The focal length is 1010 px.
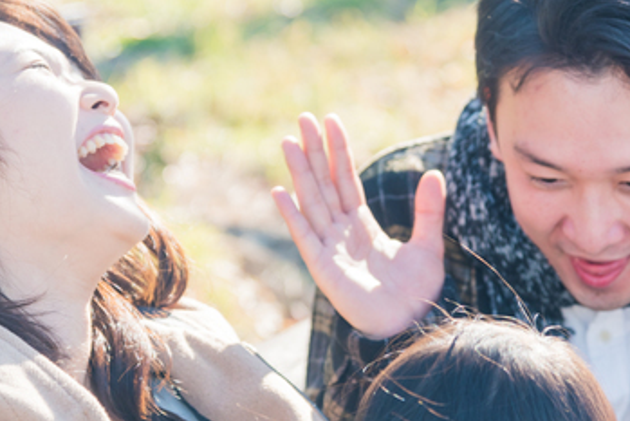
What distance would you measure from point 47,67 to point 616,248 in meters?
1.23

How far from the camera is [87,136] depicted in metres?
1.95

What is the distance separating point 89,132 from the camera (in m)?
1.95

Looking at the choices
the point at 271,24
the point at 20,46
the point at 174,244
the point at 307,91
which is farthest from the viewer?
the point at 271,24

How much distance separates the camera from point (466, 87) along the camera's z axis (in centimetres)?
585

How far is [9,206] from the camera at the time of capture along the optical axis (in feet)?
6.05

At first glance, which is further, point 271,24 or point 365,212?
point 271,24

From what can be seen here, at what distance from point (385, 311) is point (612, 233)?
512mm

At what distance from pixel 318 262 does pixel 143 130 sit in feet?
10.5

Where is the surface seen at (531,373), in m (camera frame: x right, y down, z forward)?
(0.31, 0.23, 1.43)

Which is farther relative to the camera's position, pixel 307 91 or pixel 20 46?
pixel 307 91

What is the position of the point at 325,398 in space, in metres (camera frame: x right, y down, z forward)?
(0.03, 0.46, 2.45)

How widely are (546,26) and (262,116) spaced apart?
137 inches

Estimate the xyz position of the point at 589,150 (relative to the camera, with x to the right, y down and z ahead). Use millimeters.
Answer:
(567, -123, 2065)

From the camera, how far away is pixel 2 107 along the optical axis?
184 cm

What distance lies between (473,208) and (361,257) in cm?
32

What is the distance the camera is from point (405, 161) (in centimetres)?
264

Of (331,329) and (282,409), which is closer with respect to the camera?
(282,409)

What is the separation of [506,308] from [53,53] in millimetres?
1196

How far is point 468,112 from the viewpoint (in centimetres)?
257

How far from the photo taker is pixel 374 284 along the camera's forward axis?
2.22 m

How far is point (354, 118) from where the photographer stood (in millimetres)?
5385

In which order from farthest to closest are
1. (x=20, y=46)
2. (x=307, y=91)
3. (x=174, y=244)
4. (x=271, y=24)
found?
(x=271, y=24), (x=307, y=91), (x=174, y=244), (x=20, y=46)
